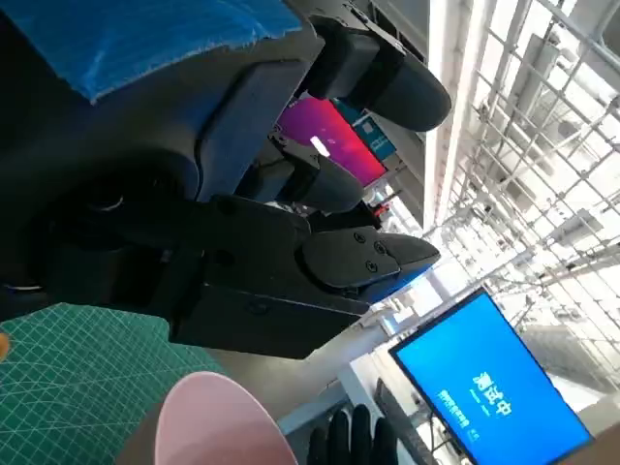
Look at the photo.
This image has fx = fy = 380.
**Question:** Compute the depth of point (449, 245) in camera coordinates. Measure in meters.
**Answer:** 4.673 m

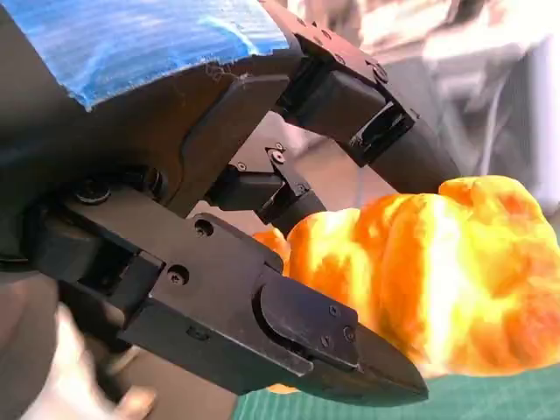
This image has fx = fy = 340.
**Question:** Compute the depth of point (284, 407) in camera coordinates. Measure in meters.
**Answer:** 0.271 m

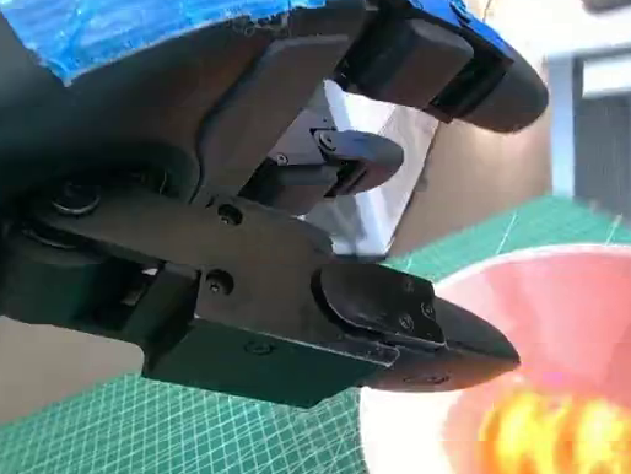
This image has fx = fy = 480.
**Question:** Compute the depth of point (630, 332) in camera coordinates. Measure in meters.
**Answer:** 0.258 m

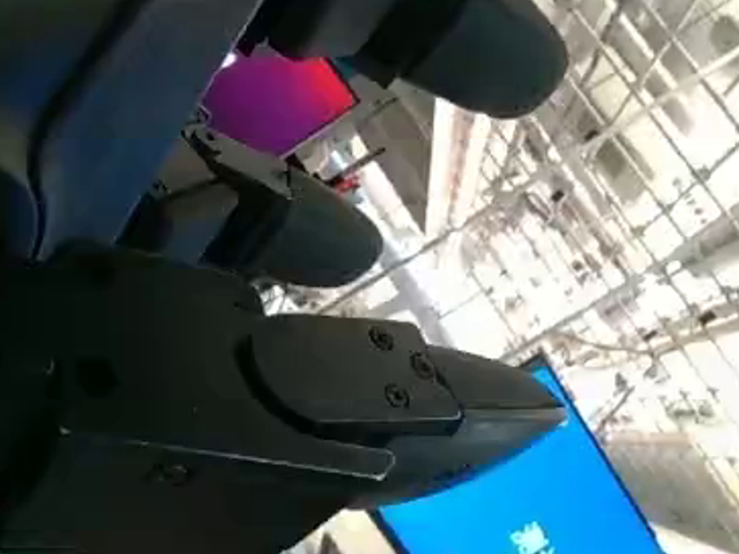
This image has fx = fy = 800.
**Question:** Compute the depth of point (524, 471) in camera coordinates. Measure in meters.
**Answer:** 1.187 m

